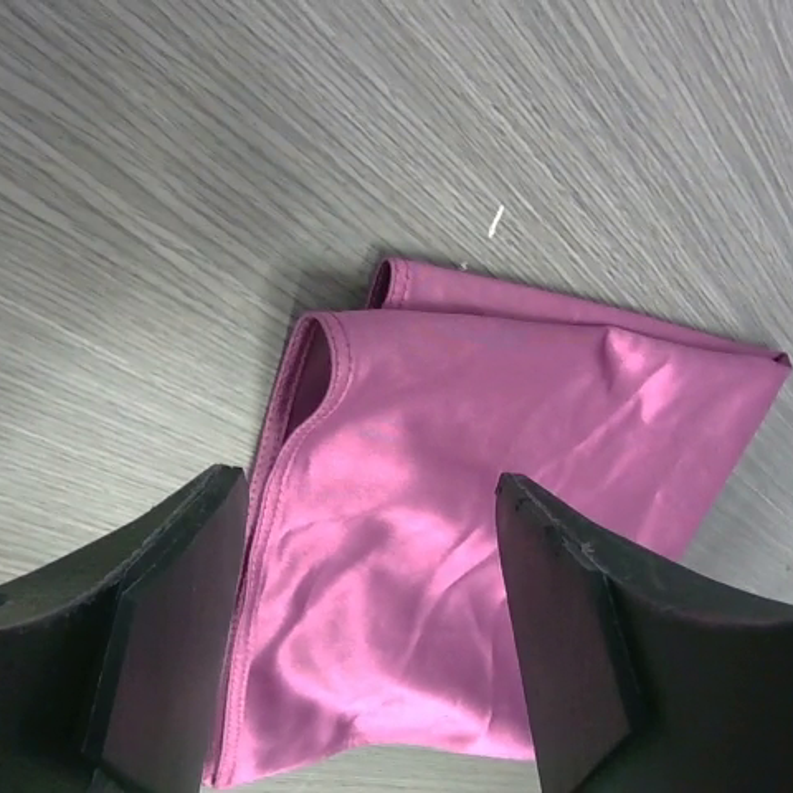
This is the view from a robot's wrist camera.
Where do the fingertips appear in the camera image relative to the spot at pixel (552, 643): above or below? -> above
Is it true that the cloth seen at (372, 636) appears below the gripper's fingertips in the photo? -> yes
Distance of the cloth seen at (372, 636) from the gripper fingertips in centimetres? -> 16.3 cm
